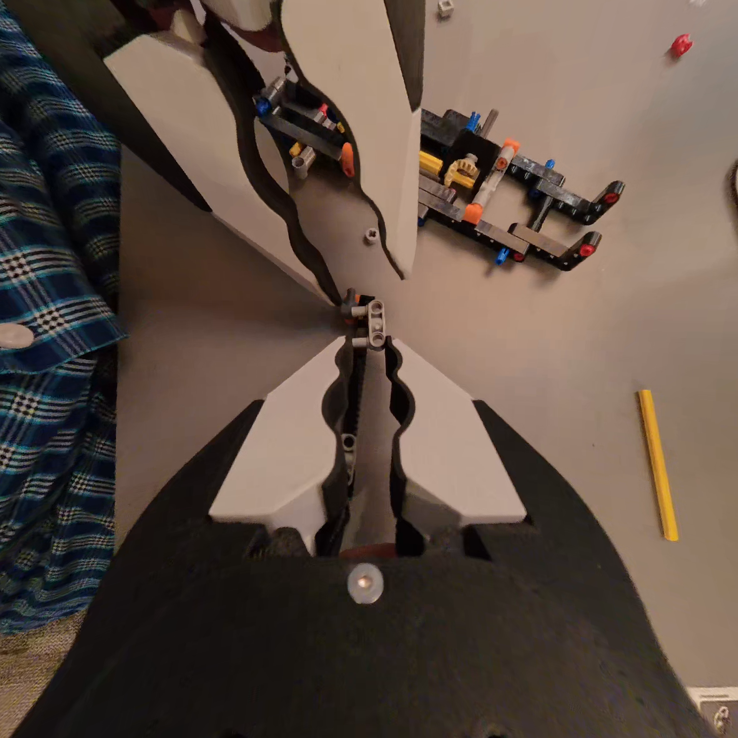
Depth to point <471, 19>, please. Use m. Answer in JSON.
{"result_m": 0.20}
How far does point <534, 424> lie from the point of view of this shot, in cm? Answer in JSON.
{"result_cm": 16}
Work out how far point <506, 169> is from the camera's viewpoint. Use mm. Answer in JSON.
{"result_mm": 177}
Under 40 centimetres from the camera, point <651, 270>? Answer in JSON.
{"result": true}
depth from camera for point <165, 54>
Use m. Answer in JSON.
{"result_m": 0.08}
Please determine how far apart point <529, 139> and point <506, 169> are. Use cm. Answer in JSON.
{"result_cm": 3}
